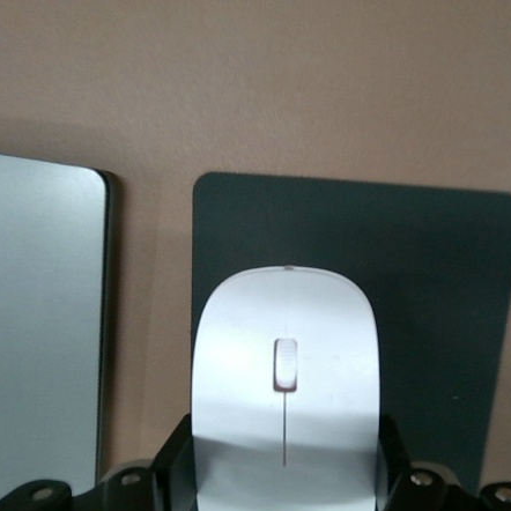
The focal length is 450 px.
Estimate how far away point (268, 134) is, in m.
0.22
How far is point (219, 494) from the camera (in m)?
0.14
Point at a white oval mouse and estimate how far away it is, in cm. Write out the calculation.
Position in the image: (284, 370)
Opposite edges: (192, 410), (378, 410)
Size in pixels = 378 - 192 = 186 px
True size: about 5.5 cm
Distance = focal length * true size / size in pixels = 450 * 5.5 / 186 = 13.3 cm
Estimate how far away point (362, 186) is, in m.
0.22
